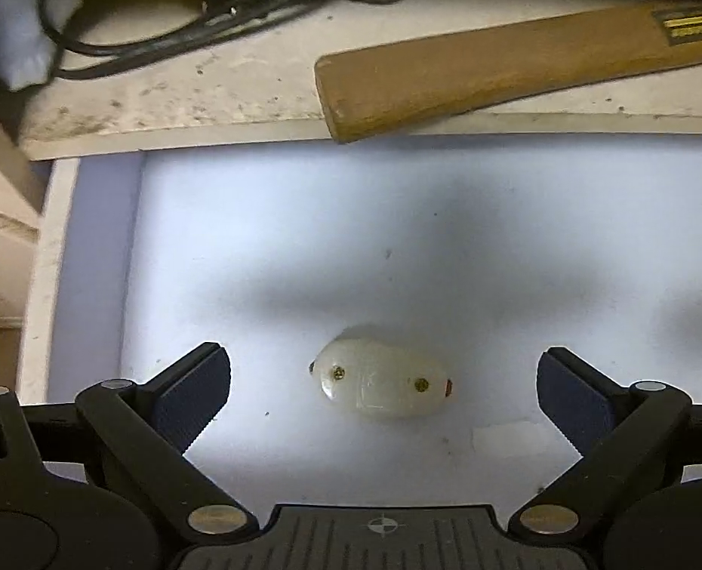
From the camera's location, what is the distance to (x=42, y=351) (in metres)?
0.179

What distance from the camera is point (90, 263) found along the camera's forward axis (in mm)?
217

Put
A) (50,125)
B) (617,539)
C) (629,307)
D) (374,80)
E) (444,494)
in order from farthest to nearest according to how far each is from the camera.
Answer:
(629,307)
(444,494)
(50,125)
(374,80)
(617,539)

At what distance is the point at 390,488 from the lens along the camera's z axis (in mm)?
228

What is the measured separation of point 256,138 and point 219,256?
0.272 feet

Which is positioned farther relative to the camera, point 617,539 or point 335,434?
point 335,434

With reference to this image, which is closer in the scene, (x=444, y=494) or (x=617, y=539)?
(x=617, y=539)

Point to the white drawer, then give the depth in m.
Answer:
[100, 259], 0.228 m

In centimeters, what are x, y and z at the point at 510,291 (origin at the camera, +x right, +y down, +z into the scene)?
(7.4, 0.4, 25.7)

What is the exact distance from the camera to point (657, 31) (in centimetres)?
17.6

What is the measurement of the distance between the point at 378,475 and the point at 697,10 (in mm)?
238

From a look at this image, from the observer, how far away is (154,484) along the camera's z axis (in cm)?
7.0

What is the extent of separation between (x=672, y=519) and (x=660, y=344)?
220 mm

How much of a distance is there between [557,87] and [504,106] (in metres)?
0.021

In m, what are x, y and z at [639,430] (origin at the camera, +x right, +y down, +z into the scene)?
(0.048, 0.026, 0.084)

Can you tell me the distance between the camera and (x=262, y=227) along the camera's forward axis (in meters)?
0.269

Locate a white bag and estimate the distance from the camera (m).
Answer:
(1, 2), 0.162 m

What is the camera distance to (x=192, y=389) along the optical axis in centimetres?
12.6

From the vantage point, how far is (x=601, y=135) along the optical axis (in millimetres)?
284
